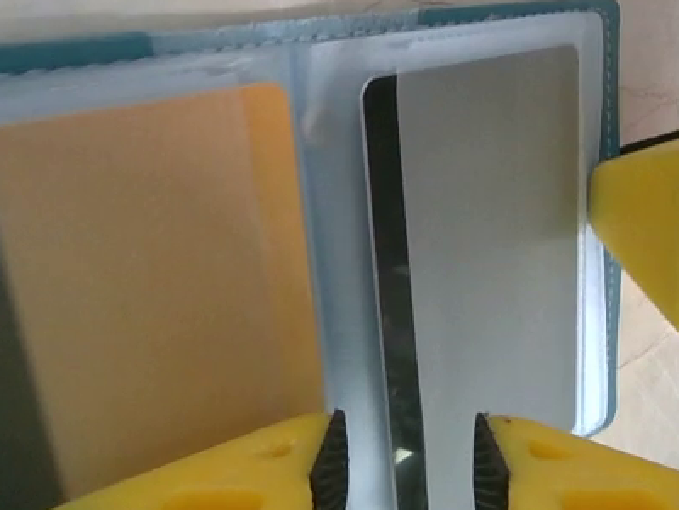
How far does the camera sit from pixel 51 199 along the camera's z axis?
77 mm

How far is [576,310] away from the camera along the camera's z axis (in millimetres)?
152

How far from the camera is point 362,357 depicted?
0.381 feet

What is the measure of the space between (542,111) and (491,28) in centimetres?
2.2

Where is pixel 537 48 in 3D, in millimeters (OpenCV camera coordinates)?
(38, -40, 123)

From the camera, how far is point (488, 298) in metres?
0.131

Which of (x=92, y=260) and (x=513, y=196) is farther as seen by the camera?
(x=513, y=196)

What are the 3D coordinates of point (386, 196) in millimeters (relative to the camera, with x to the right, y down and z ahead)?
(8, -10, 111)

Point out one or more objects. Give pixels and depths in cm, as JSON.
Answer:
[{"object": "gold-yellow card", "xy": [146, 281], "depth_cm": 8.7}, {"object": "silver-grey card", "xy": [493, 230], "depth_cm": 12.8}]

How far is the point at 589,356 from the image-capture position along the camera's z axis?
0.531ft

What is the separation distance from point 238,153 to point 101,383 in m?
0.033

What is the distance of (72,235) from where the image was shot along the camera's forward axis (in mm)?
79

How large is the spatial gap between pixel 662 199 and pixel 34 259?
9.7 cm

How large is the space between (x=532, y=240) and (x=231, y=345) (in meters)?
0.069

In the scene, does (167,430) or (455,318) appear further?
(455,318)

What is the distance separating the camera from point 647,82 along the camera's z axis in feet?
0.498

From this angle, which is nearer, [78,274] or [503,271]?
[78,274]

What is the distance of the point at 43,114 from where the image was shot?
75 millimetres
